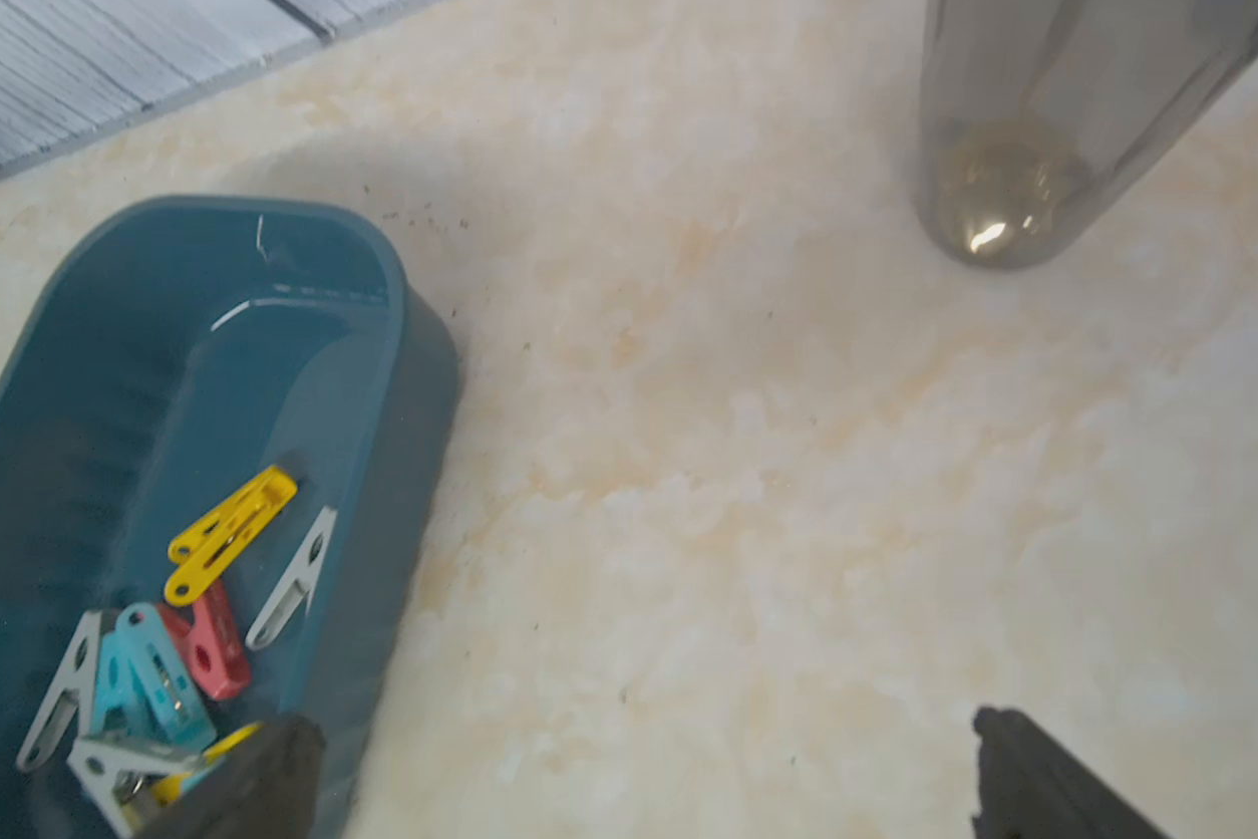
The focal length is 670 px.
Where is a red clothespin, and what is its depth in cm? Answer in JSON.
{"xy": [207, 642], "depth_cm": 26.6}
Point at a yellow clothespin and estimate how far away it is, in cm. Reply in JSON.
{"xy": [207, 546], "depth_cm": 27.7}
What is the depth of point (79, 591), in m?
0.28
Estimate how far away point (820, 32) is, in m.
0.30
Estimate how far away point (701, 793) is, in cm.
21.7
